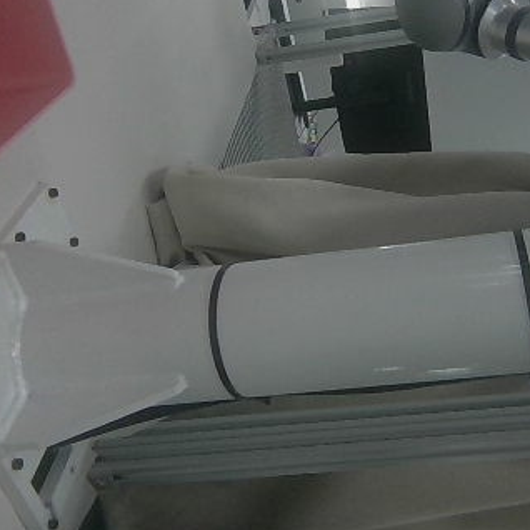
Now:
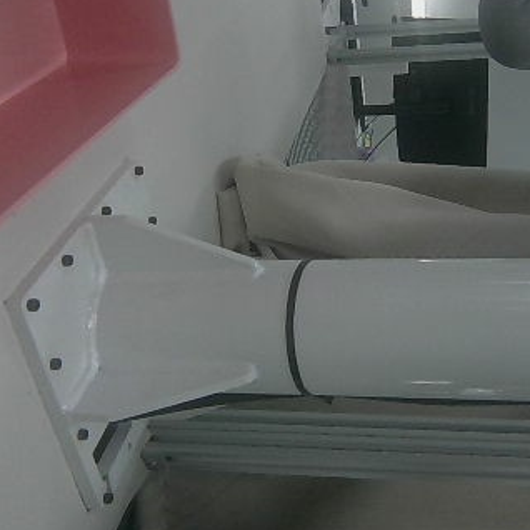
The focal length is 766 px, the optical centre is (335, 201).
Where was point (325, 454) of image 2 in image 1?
[273, 454]
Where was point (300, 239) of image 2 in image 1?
[235, 243]
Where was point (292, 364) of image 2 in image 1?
[220, 369]
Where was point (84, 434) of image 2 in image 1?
[18, 463]
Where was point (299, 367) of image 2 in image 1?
[227, 372]
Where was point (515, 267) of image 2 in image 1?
[431, 249]
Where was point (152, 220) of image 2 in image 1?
[73, 241]
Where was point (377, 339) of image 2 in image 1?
[302, 335]
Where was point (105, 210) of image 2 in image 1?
[19, 237]
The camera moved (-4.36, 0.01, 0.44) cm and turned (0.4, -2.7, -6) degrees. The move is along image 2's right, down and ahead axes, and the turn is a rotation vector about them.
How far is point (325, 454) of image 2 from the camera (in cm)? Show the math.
Match in image 1: (273, 454)
Lens distortion: small
With the camera's turn undone = (273, 454) rotated by (-0.4, 2.7, 6) degrees = (283, 453)
Shift in x = 283 - 325 = -42 px
Pixels from centre = 283 - 335 = -52 px
Depth = (focal length · move right - pixels from centre · move ahead) / shift = (766 · (-4.36) - (-52) · 0.44) / (-42) = (-3339.76 - (-22.88)) / (-42) = -3316.88 / (-42) = 79.0 cm
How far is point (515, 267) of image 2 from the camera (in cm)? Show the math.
Match in image 1: (431, 249)
Lens distortion: small
With the camera's turn undone = (431, 249) rotated by (-0.4, 2.7, 6) degrees = (462, 266)
Shift in x = 462 - 515 = -53 px
Pixels from centre = 462 - 335 = 127 px
Depth = (focal length · move right - pixels from centre · move ahead) / shift = (766 · (-4.36) - 127 · 0.44) / (-53) = (-3339.76 - 55.88) / (-53) = -3395.64 / (-53) = 64.1 cm
